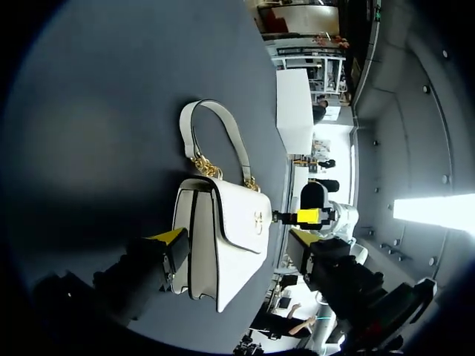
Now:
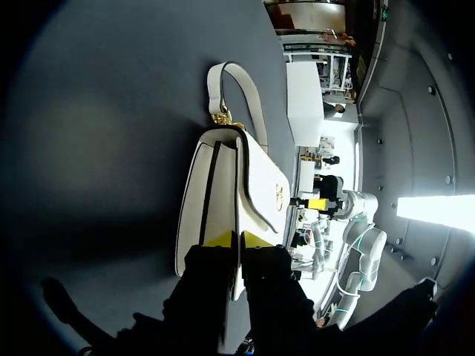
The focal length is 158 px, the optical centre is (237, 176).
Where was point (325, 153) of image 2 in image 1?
[320, 157]
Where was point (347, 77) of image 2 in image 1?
[342, 80]
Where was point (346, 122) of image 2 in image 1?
[341, 124]
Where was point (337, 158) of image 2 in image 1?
[332, 161]
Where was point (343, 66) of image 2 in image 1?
[337, 69]
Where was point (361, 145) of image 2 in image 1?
[356, 148]
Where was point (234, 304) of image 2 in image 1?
[222, 313]
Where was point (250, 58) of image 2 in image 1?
[231, 75]
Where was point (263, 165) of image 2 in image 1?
[232, 197]
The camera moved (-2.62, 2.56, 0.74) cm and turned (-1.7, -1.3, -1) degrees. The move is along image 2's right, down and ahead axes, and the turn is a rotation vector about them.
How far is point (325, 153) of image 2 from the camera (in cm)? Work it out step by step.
Match in image 1: (320, 157)
Lens distortion: too large to triangulate
Estimated depth ≈ 491.4 cm
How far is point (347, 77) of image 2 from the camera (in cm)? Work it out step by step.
Match in image 1: (342, 80)
Lens distortion: too large to triangulate
Estimated depth ≈ 267.7 cm
